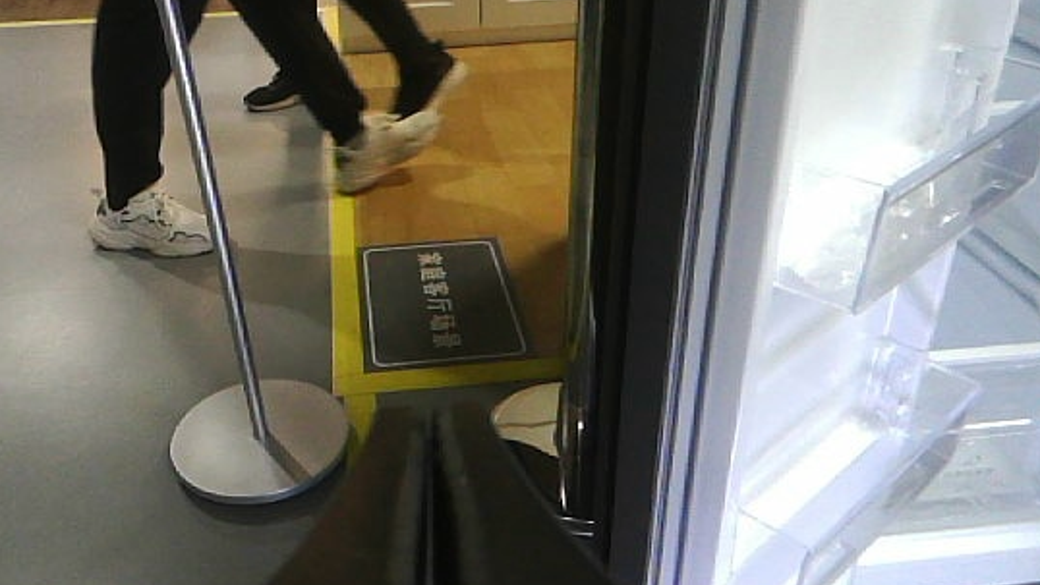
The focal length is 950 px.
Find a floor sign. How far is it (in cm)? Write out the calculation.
Pixel: (439, 302)
Edges: (361, 310), (513, 298)
Span in the image = √((513 - 361)² + (310 - 298)²) = 152 px
True span ≈ 30.2 cm
Depth = focal length × true span / span in the image = 950 × 30.2 / 152 = 188.8 cm
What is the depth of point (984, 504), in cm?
117.6
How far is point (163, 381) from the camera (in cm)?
169.9
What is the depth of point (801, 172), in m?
0.643
